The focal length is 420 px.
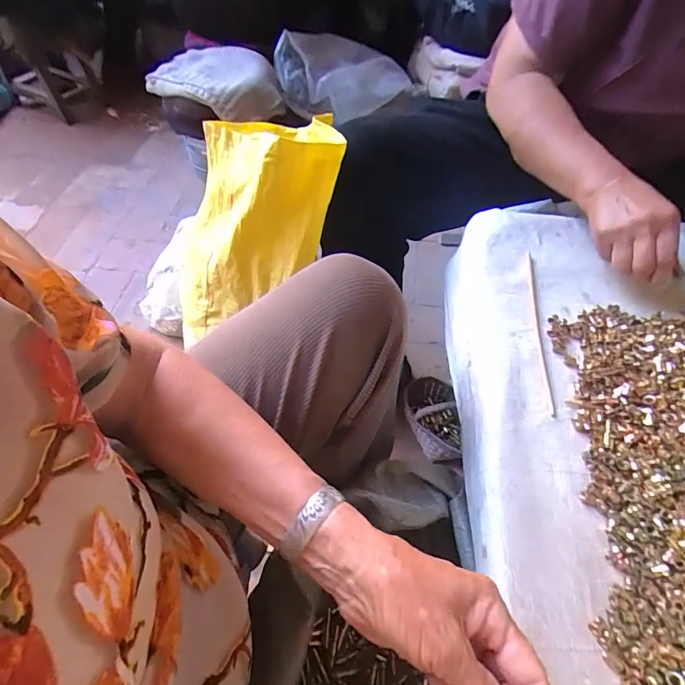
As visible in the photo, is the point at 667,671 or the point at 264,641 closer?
the point at 667,671

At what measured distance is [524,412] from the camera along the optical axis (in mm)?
405

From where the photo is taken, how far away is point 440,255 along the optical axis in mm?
1145

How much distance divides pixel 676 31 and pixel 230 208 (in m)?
0.60

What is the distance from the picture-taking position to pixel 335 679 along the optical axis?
47.6 cm

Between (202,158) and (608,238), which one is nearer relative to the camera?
(608,238)

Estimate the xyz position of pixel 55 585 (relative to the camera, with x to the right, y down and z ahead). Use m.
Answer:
(-0.113, 0.096, 0.165)

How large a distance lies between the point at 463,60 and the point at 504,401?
106.7cm

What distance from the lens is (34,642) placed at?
15.5cm

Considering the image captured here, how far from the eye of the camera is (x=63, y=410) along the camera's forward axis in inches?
7.12

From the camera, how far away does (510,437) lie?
0.39 m

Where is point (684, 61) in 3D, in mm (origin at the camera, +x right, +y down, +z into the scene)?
(420, -345, 513)

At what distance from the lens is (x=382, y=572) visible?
0.24 metres

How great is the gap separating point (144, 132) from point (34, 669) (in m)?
1.57

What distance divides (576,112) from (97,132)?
1509mm

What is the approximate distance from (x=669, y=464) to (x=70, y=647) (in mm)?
440

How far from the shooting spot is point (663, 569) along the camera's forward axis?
329 millimetres

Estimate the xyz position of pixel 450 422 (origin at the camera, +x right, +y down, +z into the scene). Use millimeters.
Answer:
(214, 157, 822)

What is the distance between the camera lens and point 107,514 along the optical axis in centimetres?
18.7

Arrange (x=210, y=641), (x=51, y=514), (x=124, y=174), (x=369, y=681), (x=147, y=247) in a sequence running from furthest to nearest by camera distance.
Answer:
(x=124, y=174) > (x=147, y=247) > (x=369, y=681) > (x=210, y=641) > (x=51, y=514)

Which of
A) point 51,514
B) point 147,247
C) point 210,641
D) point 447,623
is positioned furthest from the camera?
point 147,247

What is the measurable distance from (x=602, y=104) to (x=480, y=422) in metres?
0.46

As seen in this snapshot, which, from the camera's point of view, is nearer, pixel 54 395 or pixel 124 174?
pixel 54 395
